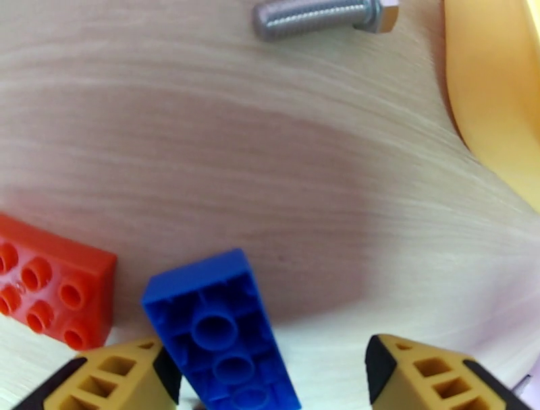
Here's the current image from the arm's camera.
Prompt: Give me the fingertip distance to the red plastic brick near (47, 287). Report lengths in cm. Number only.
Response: 8.2

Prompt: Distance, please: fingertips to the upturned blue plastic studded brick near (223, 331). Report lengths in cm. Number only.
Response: 2.8

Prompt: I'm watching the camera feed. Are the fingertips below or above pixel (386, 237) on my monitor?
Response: below

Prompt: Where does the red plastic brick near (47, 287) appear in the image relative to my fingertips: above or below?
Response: above

